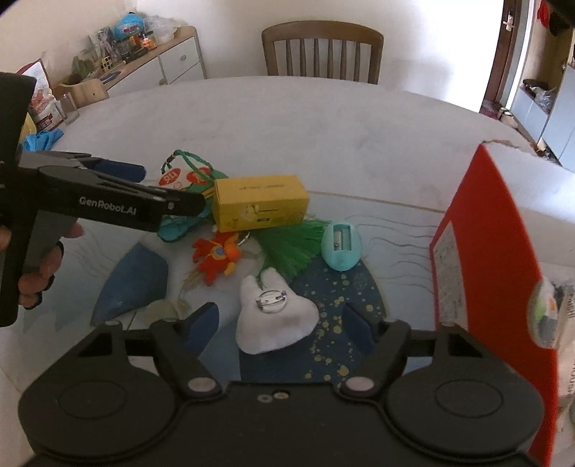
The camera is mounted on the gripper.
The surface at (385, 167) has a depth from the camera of 10 inches.
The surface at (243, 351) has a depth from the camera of 7 inches.
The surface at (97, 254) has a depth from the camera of 9 inches.
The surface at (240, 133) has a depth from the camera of 12 inches.
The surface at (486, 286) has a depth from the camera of 4 inches.
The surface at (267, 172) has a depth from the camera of 10 inches.
